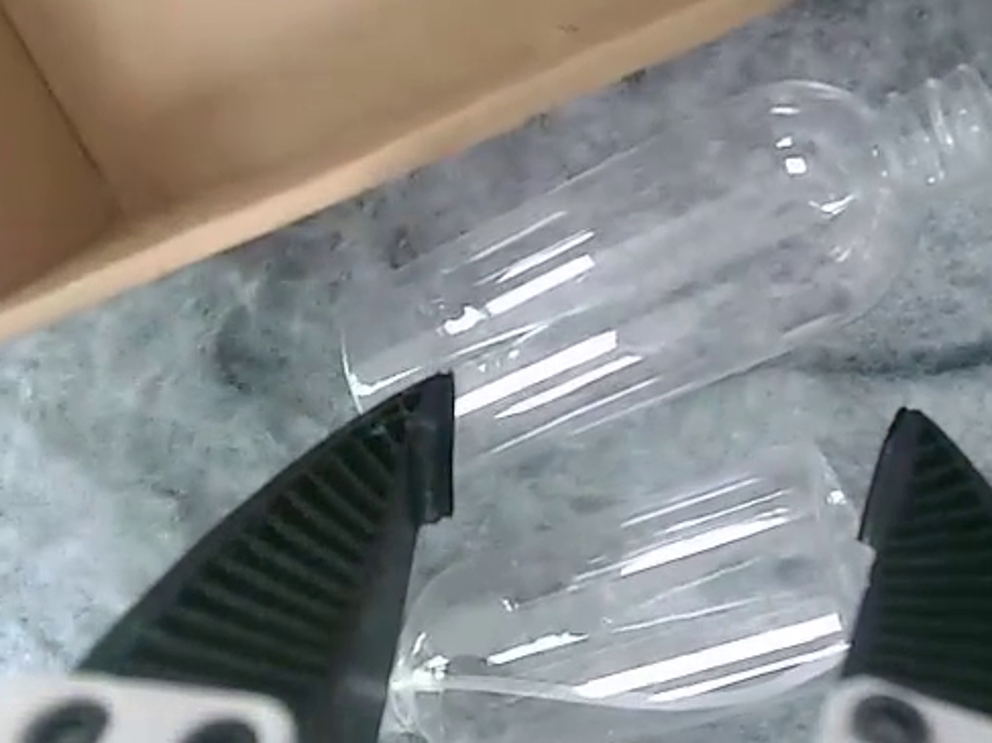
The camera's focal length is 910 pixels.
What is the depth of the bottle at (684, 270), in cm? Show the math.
Actual size ≈ 4.9 cm
Endpoints: (628, 152), (733, 371)
Size in the image = sqrt((733 - 628)^2 + (371 - 152)^2) = 243 px
Distance from the camera = focal length * actual size / size in the image = 910 * 4.9 / 243 = 18.3 cm
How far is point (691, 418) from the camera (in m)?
0.191
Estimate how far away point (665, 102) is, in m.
0.174
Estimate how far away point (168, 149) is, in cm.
19.3
